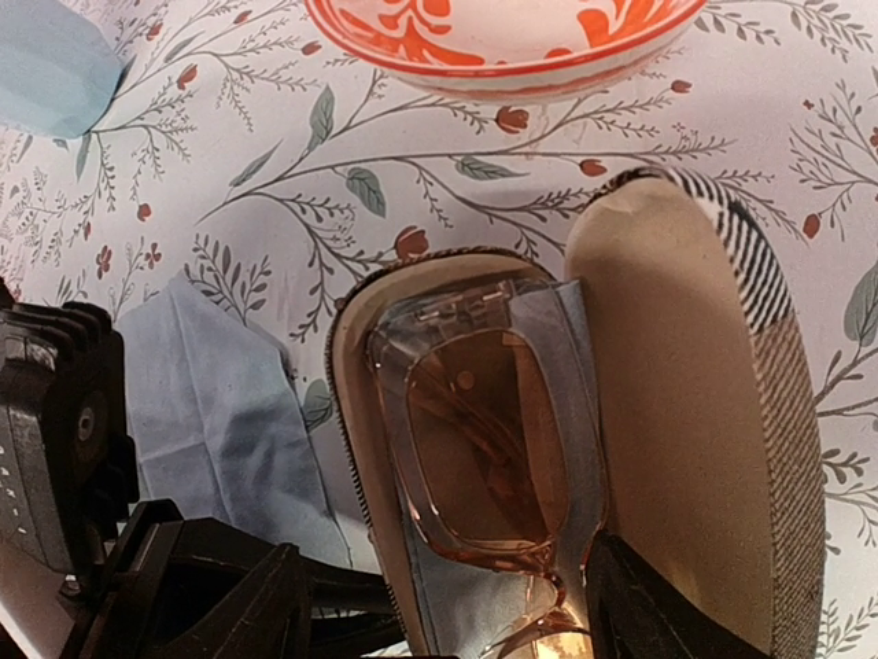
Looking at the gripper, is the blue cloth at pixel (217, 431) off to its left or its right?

Left

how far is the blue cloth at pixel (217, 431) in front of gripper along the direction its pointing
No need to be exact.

7 cm

